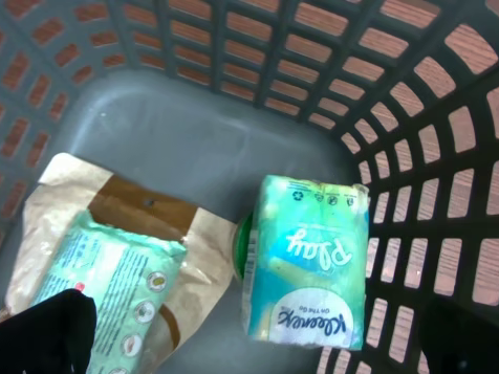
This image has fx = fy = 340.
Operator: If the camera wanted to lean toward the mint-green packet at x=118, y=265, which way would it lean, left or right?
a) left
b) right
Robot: a)
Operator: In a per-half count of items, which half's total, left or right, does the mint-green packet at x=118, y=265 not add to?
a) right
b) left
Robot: a)
